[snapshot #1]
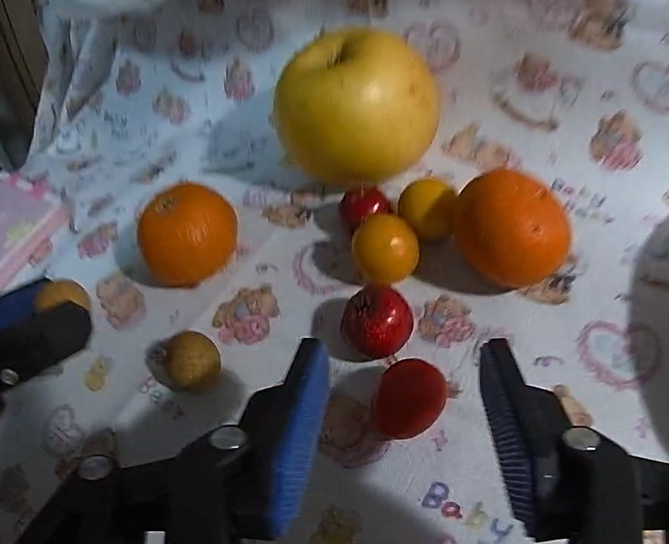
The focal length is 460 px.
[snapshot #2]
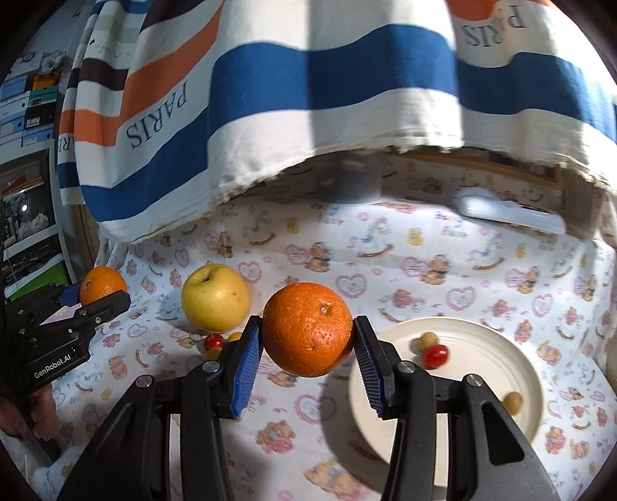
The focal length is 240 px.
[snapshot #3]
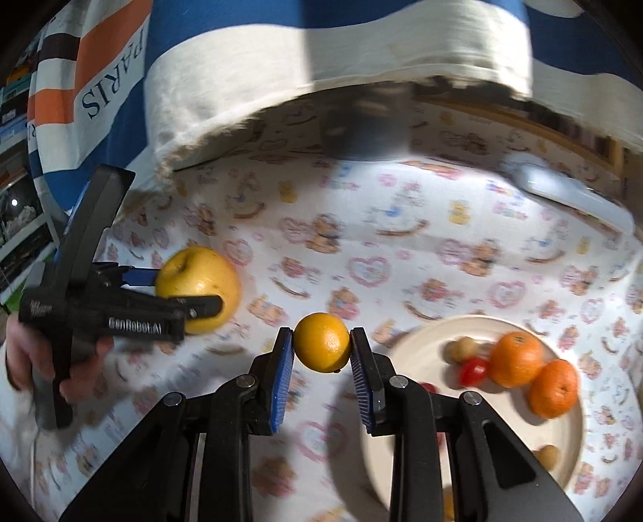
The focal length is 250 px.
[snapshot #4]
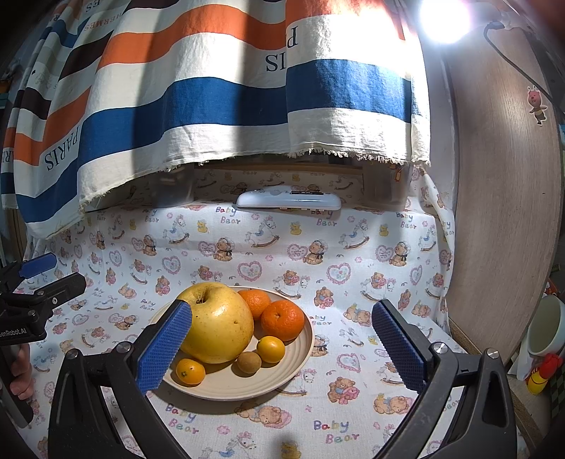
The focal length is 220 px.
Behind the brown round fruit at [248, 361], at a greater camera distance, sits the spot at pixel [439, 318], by 91 millimeters.
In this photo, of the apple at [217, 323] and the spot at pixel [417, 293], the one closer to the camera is the apple at [217, 323].
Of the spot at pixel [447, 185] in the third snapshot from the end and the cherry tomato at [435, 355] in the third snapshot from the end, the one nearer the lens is the cherry tomato at [435, 355] in the third snapshot from the end.
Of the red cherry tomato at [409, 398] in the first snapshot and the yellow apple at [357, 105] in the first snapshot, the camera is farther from the yellow apple.
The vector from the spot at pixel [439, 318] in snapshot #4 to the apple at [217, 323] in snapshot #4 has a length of 335 millimeters.
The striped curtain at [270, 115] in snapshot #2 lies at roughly 142 millimeters from the camera.
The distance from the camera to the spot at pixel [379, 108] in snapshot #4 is 191 millimeters.
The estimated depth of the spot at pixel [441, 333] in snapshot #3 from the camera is 189 millimeters.
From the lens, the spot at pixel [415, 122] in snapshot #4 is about 192 millimeters away.
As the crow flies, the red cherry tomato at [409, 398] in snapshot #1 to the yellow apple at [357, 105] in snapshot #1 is 126 millimeters.
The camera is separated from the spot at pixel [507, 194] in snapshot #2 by 252 millimeters.
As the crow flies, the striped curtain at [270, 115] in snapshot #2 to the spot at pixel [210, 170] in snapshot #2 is 59 millimeters.
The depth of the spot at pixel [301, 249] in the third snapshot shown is 218 millimeters.
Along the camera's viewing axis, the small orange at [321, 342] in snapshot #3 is 106 millimeters out.
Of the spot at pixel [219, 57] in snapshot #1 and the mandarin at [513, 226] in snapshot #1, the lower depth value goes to the mandarin at [513, 226] in snapshot #1.
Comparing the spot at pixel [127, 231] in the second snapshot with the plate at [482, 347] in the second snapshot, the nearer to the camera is the plate at [482, 347] in the second snapshot.
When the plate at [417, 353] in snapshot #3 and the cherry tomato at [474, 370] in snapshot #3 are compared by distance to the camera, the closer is the cherry tomato.
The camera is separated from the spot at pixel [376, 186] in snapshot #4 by 305 millimeters.
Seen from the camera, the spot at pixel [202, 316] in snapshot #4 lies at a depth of 171 millimeters.
